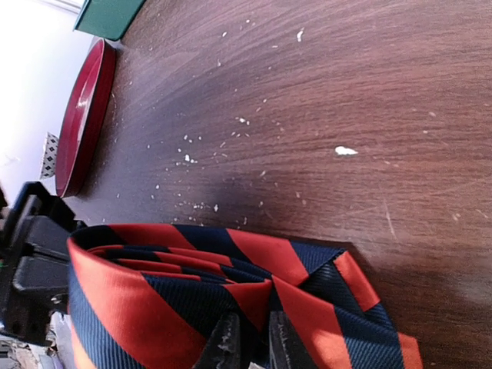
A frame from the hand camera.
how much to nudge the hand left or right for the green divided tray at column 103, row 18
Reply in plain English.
In the left-right direction, the green divided tray at column 103, row 18 is displaced from the claw by 22 cm to the left.
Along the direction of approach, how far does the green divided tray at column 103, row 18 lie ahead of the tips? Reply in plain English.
The gripper's remaining advance to be level with the green divided tray at column 103, row 18 is 31 cm.
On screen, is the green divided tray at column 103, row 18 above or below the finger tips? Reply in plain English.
In the picture, the green divided tray at column 103, row 18 is above the finger tips.
